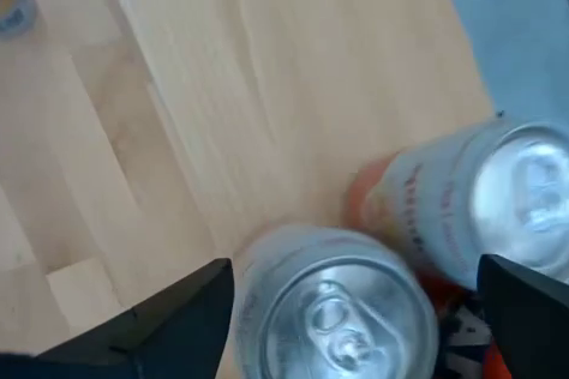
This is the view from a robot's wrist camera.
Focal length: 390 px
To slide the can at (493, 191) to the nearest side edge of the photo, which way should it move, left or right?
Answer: right
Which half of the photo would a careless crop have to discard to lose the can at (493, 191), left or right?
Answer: right
